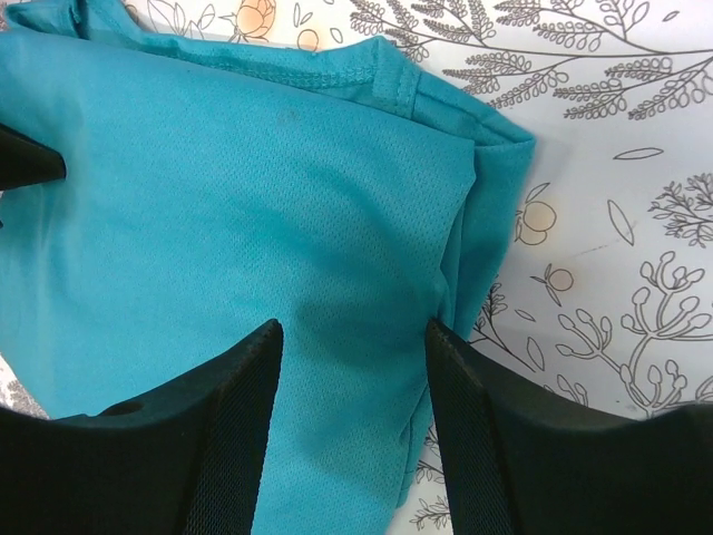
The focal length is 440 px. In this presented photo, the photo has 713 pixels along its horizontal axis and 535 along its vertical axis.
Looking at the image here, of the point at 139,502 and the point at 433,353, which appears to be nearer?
the point at 139,502

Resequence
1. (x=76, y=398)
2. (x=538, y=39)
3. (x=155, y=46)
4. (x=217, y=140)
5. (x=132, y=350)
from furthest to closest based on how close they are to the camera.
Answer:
(x=76, y=398) → (x=132, y=350) → (x=155, y=46) → (x=217, y=140) → (x=538, y=39)

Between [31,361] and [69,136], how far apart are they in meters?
0.139

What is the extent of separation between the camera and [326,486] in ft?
0.537

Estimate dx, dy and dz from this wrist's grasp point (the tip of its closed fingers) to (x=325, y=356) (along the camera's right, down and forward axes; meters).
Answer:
(-0.010, 0.010, 0.005)

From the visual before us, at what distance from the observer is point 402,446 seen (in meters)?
0.155

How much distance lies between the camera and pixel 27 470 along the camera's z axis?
1.56 inches

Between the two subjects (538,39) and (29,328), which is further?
(29,328)

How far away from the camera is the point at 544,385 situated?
0.465 feet

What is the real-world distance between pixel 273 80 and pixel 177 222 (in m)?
0.068

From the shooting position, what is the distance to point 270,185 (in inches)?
5.91

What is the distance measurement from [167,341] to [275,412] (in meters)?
0.064

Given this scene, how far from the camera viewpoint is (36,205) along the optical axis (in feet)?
0.765

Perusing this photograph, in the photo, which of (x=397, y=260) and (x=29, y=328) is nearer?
(x=397, y=260)

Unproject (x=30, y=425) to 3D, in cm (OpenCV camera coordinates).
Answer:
(-3.0, 1.4, 4.0)

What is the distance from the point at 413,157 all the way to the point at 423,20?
4.6 centimetres

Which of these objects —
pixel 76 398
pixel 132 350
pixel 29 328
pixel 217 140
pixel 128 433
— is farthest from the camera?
pixel 29 328

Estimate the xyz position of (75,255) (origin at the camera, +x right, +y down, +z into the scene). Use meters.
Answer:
(-0.141, -0.008, 0.217)

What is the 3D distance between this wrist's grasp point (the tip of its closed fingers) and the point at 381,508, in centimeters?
7.0

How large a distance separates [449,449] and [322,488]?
7.7 centimetres

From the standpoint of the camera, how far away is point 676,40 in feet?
0.355

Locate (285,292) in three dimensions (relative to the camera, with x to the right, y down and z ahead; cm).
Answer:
(-2.6, 0.7, 15.8)

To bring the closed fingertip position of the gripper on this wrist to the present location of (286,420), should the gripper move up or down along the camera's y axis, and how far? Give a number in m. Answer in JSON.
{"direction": "down", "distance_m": 0.036}

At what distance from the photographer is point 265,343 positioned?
12.0 cm

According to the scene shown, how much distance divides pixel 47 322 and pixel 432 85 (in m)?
0.236

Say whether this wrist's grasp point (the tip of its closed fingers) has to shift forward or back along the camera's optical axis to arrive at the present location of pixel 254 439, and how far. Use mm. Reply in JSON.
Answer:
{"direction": "back", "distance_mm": 41}

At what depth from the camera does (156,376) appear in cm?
19.9
